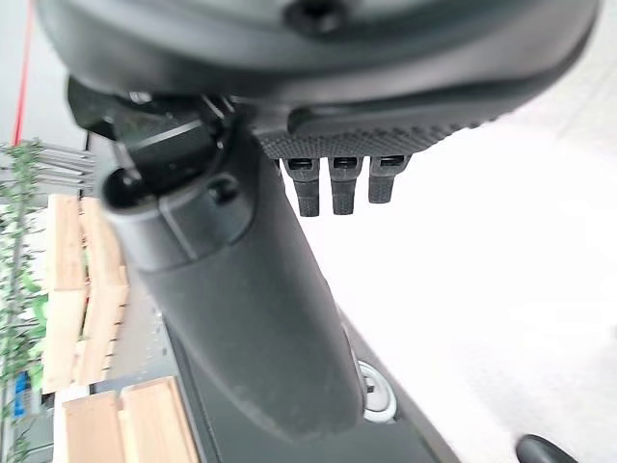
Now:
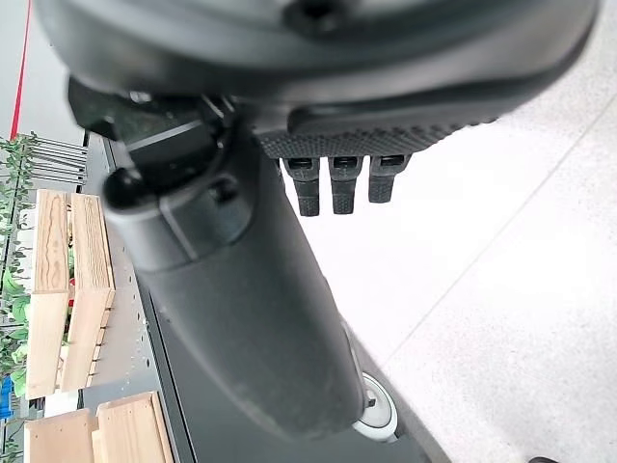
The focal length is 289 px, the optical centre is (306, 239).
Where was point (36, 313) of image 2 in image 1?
[54, 309]
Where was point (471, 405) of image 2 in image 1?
[464, 389]
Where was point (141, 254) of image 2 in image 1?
on the gripper
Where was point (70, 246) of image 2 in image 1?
[85, 247]
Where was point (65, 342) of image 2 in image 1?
[81, 338]
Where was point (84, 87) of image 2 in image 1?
on the gripper
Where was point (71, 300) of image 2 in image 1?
[87, 297]
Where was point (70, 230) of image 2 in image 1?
[84, 232]
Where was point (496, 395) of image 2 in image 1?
[486, 379]
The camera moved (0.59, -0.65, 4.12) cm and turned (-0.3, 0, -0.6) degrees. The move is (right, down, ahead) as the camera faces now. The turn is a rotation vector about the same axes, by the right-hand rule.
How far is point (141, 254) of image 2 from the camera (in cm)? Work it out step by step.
Match in image 1: it moves with the camera, so can't triangulate
Depth by eye ≈ 5.5 cm
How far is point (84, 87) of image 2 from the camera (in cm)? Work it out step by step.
Match in image 1: it moves with the camera, so can't triangulate
Depth by eye ≈ 5.0 cm
